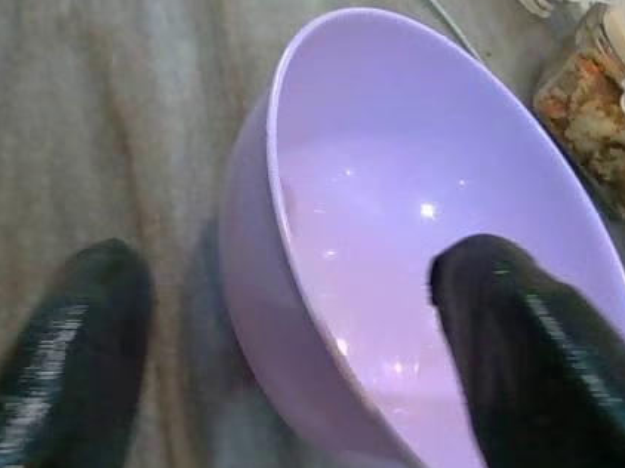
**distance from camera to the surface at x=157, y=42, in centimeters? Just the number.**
19.1

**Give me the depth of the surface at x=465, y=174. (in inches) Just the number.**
8.3

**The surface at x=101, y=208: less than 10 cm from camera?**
No

